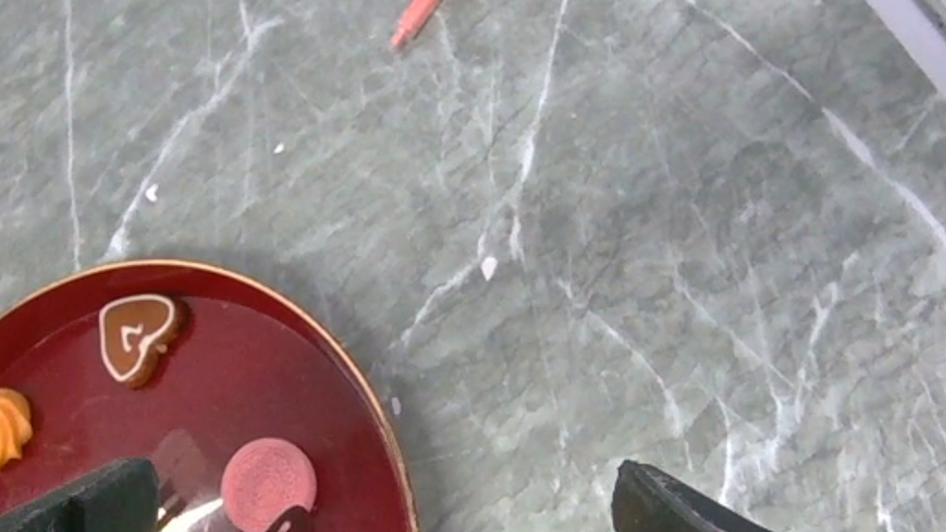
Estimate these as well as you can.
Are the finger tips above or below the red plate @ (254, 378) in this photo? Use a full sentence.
In the photo, the finger tips are below the red plate @ (254, 378).
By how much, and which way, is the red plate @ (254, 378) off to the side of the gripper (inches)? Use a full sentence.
To line the gripper up with the red plate @ (254, 378), it needs to move 2.8 in to the left.
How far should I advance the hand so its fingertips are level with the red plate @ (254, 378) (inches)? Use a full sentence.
Along the tool axis, the red plate @ (254, 378) sits beyond the tool tip by 6.5 in.
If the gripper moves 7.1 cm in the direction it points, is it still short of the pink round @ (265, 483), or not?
yes
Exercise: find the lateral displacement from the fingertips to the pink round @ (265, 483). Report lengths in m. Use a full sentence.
The off-center distance of the pink round @ (265, 483) from the gripper centerline is 0.061 m to the left.
